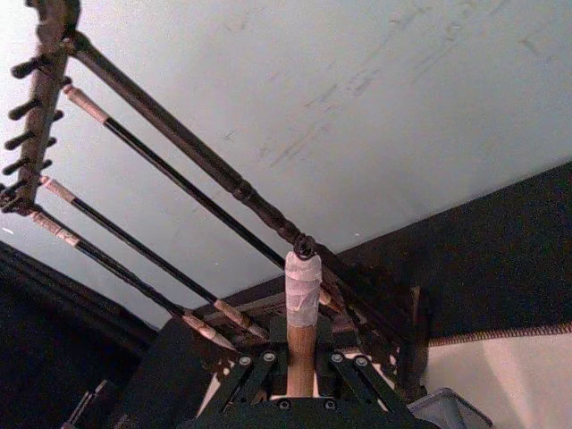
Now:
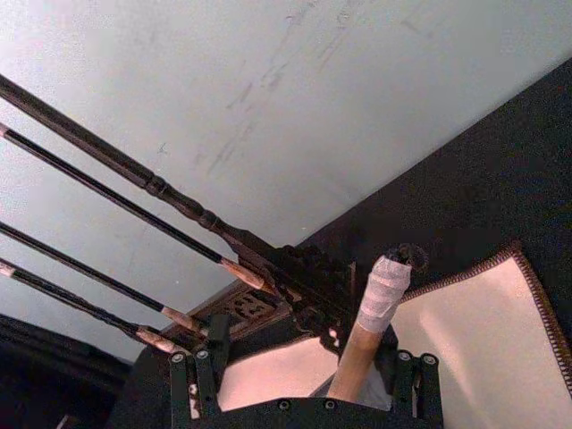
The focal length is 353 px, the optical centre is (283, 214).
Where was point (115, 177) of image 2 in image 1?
[176, 156]
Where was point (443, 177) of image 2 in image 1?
[531, 212]
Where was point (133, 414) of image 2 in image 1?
[158, 381]
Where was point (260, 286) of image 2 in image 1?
[326, 302]
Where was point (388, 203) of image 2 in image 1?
[459, 227]
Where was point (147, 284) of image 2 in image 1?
[187, 261]
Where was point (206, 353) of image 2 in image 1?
on the gripper
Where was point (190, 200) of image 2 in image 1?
[275, 210]
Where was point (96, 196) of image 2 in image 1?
[153, 171]
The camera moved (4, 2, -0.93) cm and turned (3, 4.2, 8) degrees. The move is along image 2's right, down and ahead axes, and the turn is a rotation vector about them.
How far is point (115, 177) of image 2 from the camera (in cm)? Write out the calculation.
Match in image 1: (176, 156)
Lens distortion: small
Corrected for the turn = (176, 156) rotated by (-3, -4.2, -8) degrees = (142, 191)
Disparity in x = 142 − 115 = 27 px
Pixels from centre = 142 − 283 = -141 px
Depth = (focal length × move right − pixels from centre × move ahead) ÷ disparity = (353 × 4 − (-141) × (-0.93)) ÷ 27 = (1412 − 131.13) ÷ 27 = 1280.87 ÷ 27 = 47.4 cm
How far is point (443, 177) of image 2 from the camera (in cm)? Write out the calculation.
Match in image 1: (531, 212)
Lens distortion: small
Corrected for the turn = (531, 212) rotated by (-3, -4.2, -8) degrees = (493, 199)
Disparity in x = 493 − 443 = 50 px
Pixels from centre = 493 − 283 = 210 px
Depth = (focal length × move right − pixels from centre × move ahead) ÷ disparity = (353 × 4 − 210 × (-0.93)) ÷ 50 = (1412 − (-195.3)) ÷ 50 = 1607.3 ÷ 50 = 32.1 cm
